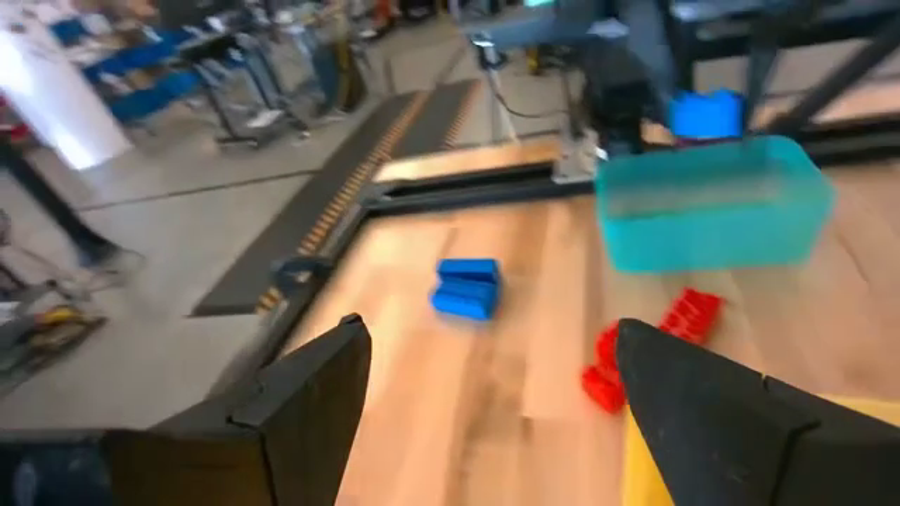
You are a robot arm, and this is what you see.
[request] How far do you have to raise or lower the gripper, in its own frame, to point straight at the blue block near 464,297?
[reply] Down 13.5 cm.
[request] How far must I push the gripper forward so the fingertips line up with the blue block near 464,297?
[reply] 31.3 cm.
